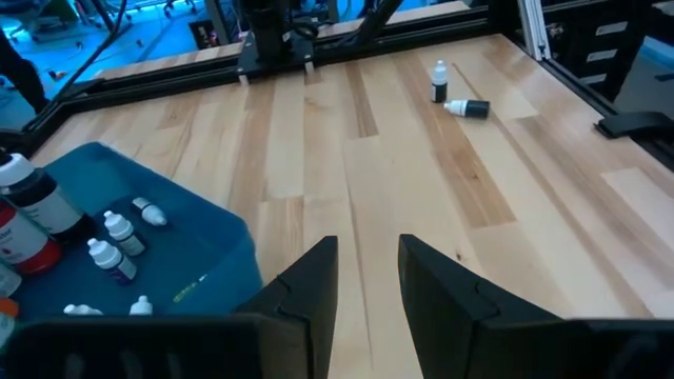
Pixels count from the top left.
Is the point at column 200, row 33 further back in the scene than the point at column 362, row 161? True or false?
=> true
farther from camera: the point at column 555, row 33 or the point at column 153, row 291?
=> Between the point at column 153, row 291 and the point at column 555, row 33, the one that lies farther from the camera is the point at column 555, row 33.
Find the distance between the point at column 597, row 186 and the camera. Report lengths in mm.
=> The picture puts the point at column 597, row 186 at a depth of 290mm.
How far off is the point at column 597, row 186 from the point at column 200, row 33? Report lengths in mm.
=> Taking depth into account, the point at column 200, row 33 and the point at column 597, row 186 are 2488mm apart.
Which is closest to the camera between the point at column 317, row 204 and the point at column 583, row 283?
=> Comparing the point at column 317, row 204 with the point at column 583, row 283, the nearer to the camera is the point at column 583, row 283.
How far apart, point to point, are the point at column 153, row 291 and the point at column 583, row 283? Report lengths in mm.
=> The actual distance between the point at column 153, row 291 and the point at column 583, row 283 is close to 330mm.
How far would I have to move to get from the point at column 555, row 33 to the point at column 317, row 204 in a straight line? Report lengths in mm.
=> From the point at column 555, row 33 to the point at column 317, row 204 it is 504mm.
